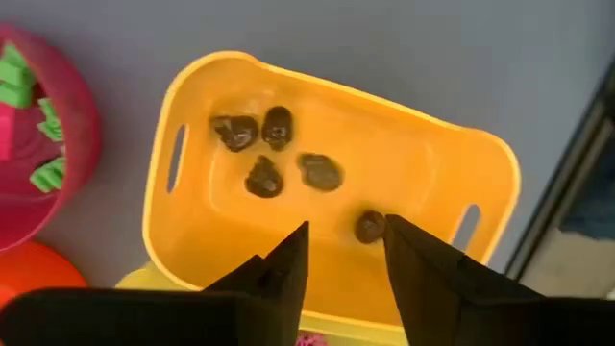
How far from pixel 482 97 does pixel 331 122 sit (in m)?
0.094

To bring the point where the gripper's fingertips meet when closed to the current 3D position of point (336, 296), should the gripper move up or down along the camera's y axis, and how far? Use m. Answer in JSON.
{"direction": "down", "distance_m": 0.044}

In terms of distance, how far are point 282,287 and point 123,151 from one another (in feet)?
0.522

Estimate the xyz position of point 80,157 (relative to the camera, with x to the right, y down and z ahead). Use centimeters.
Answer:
(-10.9, -0.9, 14.6)

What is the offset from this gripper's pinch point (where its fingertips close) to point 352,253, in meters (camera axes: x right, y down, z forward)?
(0.017, 0.030, 0.091)

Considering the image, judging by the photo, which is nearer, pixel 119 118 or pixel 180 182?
pixel 180 182

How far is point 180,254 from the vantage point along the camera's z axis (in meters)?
0.146

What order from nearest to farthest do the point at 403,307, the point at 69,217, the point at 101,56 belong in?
1. the point at 403,307
2. the point at 101,56
3. the point at 69,217

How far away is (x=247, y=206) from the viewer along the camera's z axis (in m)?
0.188

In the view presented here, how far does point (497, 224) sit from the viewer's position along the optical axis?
0.472 feet

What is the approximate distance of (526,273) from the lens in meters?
0.228

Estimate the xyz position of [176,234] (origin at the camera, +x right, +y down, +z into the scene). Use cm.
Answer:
(-6.5, 2.8, 15.0)

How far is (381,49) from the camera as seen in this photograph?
6.84 inches

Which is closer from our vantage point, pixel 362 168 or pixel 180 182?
pixel 180 182

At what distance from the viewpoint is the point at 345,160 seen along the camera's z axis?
187 millimetres

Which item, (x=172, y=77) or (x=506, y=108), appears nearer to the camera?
(x=172, y=77)

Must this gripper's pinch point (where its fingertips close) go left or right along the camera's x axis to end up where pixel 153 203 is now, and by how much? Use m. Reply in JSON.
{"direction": "left", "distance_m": 0.075}

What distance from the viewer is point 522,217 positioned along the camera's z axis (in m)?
0.214

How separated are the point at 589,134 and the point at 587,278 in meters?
0.116

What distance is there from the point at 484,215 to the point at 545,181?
0.306 ft

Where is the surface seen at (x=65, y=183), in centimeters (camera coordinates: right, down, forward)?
(-10.8, 0.3, 13.6)

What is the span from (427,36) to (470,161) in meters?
0.075

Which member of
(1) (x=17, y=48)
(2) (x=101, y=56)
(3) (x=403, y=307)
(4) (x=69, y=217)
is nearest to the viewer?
(3) (x=403, y=307)

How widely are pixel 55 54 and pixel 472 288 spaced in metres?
0.202

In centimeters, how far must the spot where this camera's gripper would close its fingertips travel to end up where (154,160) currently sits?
7.7

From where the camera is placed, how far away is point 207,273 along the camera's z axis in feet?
0.486

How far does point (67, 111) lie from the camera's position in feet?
0.446
